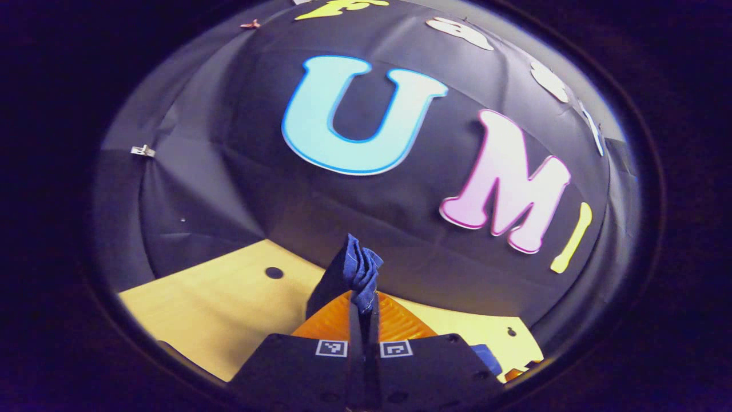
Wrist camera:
Input: what depth is the point at (268, 280) at
A rough figure will do.
Output: 37 cm
Input: What depth does the camera see the point at (315, 121) at? A rough figure will do.
Output: 33 cm
Input: Ranking the point at (452, 284) and the point at (389, 337) by distance from the camera, which comes out farther?
Output: the point at (452, 284)
Input: Depth reading at the point at (474, 170)? A rough figure will do.
Output: 33 cm
Input: Which one is closer up, the point at (250, 303) or the point at (451, 218)?
Output: the point at (250, 303)
